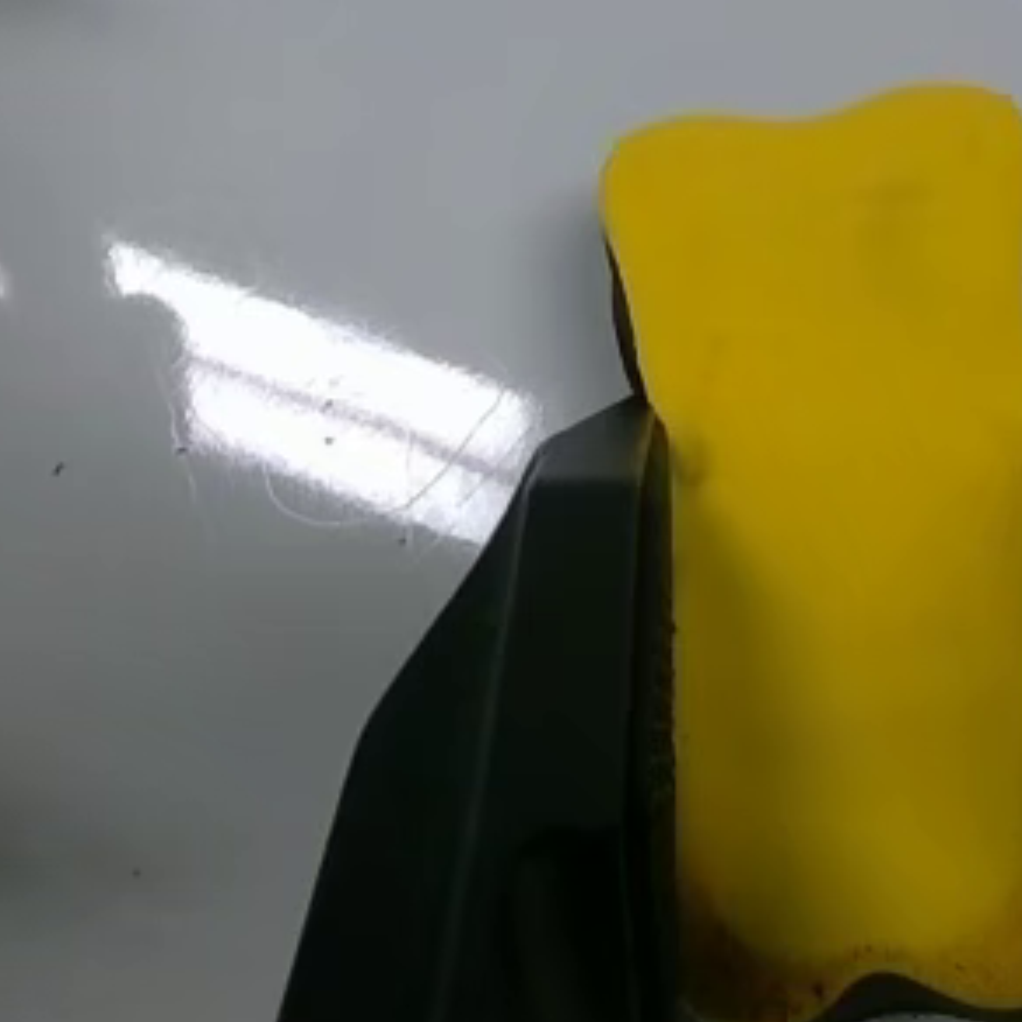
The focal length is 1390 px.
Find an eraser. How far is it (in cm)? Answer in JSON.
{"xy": [855, 561], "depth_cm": 9.2}
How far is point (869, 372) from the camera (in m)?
0.099
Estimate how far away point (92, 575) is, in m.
0.122
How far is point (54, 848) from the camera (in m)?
0.113
